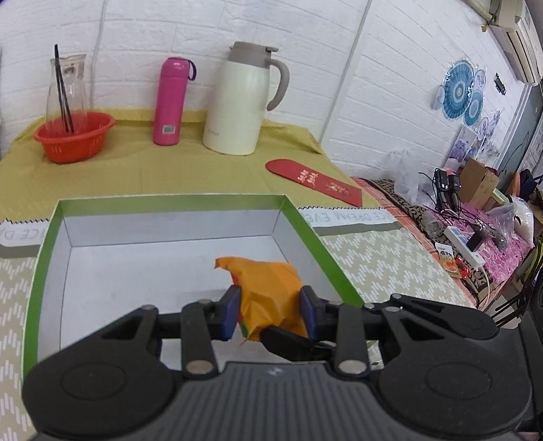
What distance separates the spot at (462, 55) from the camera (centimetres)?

Somewhere near 74.4 cm.

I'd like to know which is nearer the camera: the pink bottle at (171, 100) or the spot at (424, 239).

Going with the pink bottle at (171, 100).

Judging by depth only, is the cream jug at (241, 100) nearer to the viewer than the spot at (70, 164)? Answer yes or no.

no

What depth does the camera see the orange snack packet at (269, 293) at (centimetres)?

I'd say 14.4 cm.

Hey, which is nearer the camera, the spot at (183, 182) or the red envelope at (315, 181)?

The nearer one is the spot at (183, 182).

